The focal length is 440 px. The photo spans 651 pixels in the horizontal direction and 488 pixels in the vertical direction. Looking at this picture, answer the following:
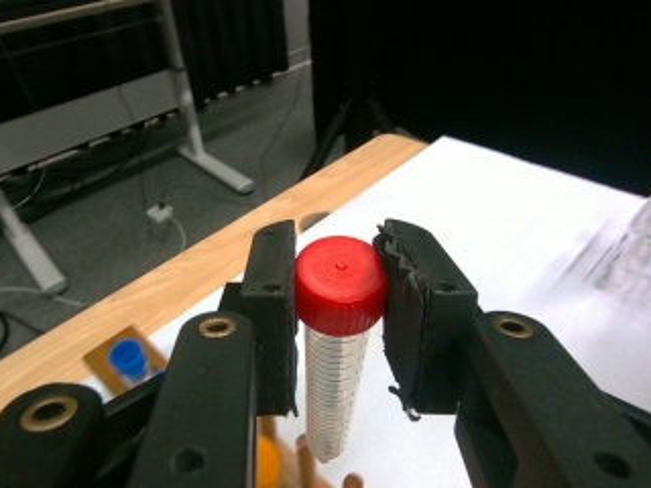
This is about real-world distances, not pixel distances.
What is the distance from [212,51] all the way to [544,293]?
221.9 cm

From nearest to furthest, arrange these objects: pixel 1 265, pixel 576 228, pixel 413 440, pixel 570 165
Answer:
pixel 413 440, pixel 576 228, pixel 570 165, pixel 1 265

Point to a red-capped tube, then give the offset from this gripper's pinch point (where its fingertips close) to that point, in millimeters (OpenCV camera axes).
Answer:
(338, 340), offset (1, 14, -16)

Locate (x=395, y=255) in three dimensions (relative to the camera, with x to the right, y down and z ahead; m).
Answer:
(0.014, 0.002, 0.091)

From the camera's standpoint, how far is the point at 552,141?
3.609 ft

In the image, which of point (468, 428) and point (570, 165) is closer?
point (468, 428)

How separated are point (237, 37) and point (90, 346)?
2.24 meters

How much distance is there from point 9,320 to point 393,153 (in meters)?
1.21

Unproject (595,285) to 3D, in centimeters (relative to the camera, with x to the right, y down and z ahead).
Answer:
(24.4, 3.8, 41.4)

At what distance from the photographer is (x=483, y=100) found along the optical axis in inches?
47.61

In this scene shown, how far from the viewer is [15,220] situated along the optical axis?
1406 mm

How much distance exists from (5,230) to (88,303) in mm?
522

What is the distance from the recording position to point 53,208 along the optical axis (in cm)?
164.5

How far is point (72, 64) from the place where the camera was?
158.3cm

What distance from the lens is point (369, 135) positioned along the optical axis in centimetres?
164.5

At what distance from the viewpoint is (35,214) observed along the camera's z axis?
160.5cm

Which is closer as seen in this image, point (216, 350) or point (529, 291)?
point (216, 350)

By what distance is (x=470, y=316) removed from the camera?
76 mm
